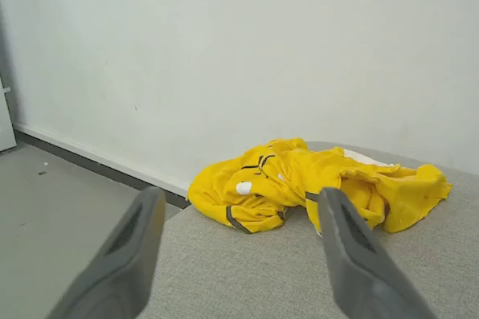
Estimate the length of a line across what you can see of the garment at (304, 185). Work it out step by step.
Actual span ≈ 28.9 cm
Endpoints: (190, 186), (450, 185)
Span in the image = sqrt((450 - 190)^2 + (186 - 185)^2) = 260 px
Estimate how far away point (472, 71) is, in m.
0.612
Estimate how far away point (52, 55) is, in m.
1.238
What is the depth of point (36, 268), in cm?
91.3
